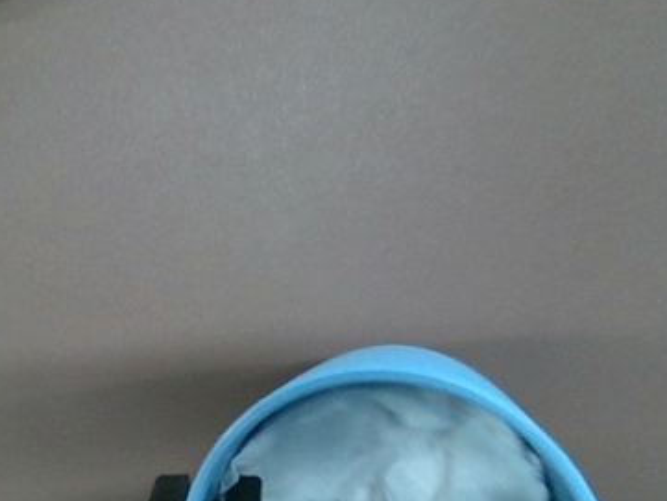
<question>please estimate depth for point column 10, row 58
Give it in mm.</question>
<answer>Roughly 221 mm from the viewpoint.</answer>
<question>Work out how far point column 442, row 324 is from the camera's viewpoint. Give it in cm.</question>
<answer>Point column 442, row 324 sits about 24 cm away.</answer>
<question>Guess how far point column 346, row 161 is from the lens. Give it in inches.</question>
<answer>It's about 9 in away.</answer>
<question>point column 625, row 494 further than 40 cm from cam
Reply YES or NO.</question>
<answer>NO</answer>
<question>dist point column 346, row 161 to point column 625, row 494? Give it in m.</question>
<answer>It comes to 0.14 m.</answer>
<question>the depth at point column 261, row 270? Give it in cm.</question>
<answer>The camera is 23 cm from point column 261, row 270.</answer>
